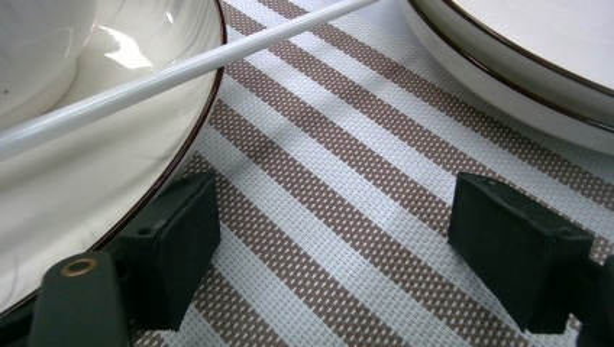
1. The striped placemat located at (341, 166) and the spot at (588, 29): which of them is farther from the lens?
the spot at (588, 29)
2. Work out how far the white plate located at (93, 180) is from the camera's viewpoint. Use cm. Roughly is fine.
10 centimetres
3. Please identify which of the spot at (31, 88) and the spot at (403, 164) is nearest the camera.
the spot at (31, 88)
4. Estimate the camera's range to the spot at (458, 289). Use cm. Roughly is fine.
9 centimetres
5. How far away does the spot at (432, 197) sit from the point where this was shot? Use cm. Roughly is fine.
11 centimetres
6. How far from the spot at (58, 229) is the striped placemat located at (341, 166)? Use cm. Roughly is fine.
9 centimetres
7. What distance separates the spot at (219, 230) from the white plate located at (93, 180)? Use cm. Roughly is fine.
5 centimetres
8. Tell me the distance from the camera to the spot at (219, 230). Use cm. Roughly is fine.
10 centimetres
